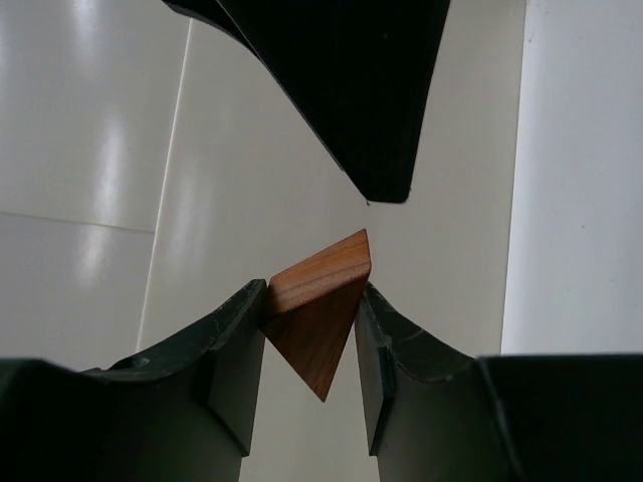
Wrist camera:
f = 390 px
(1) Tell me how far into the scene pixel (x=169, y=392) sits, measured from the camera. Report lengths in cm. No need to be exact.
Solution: 6
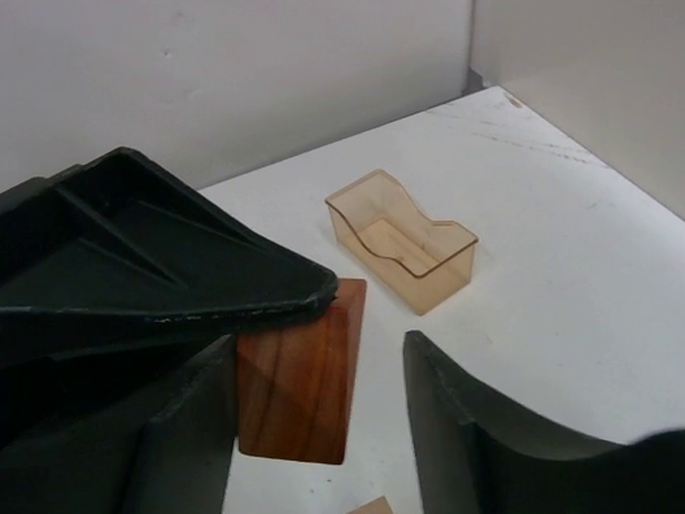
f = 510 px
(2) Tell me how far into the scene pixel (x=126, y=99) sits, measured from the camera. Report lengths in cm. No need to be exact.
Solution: 69
